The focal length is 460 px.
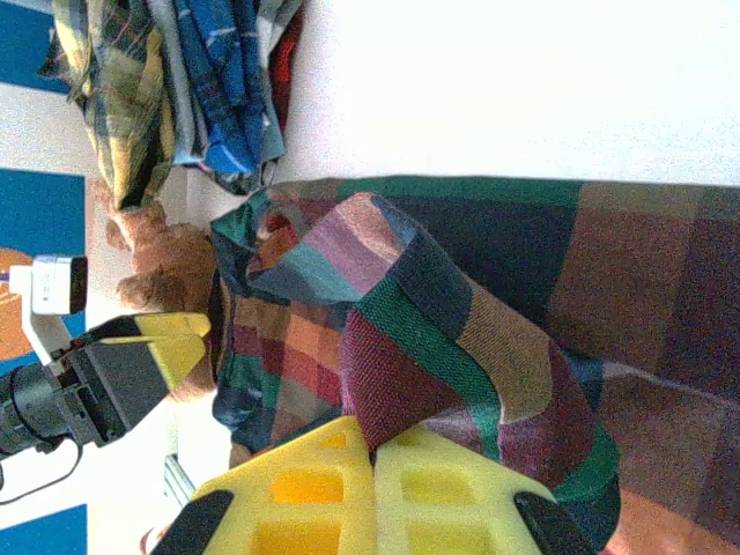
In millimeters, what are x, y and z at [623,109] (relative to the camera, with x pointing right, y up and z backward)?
(127, 84, -223)

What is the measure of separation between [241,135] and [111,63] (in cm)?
11.2

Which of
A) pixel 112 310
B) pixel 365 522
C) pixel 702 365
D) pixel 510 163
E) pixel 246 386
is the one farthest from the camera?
pixel 112 310

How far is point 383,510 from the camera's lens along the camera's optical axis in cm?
6.1

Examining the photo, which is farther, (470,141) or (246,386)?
(246,386)

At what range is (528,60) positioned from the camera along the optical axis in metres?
0.261

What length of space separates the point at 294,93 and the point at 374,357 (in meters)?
0.429

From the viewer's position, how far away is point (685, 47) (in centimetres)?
20.3

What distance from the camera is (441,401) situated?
3.53 inches

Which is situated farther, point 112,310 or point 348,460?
point 112,310

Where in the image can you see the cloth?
[463, 347]

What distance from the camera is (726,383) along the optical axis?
175 mm

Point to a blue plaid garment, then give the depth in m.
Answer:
(226,81), 0.389 m

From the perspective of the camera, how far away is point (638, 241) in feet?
0.665

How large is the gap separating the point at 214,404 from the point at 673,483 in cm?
44.1

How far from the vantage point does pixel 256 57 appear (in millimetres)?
403

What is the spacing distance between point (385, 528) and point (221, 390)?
1.637 ft

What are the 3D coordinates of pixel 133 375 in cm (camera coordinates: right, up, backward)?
(-15.0, -6.3, -28.9)

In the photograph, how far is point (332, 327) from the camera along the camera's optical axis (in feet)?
1.307
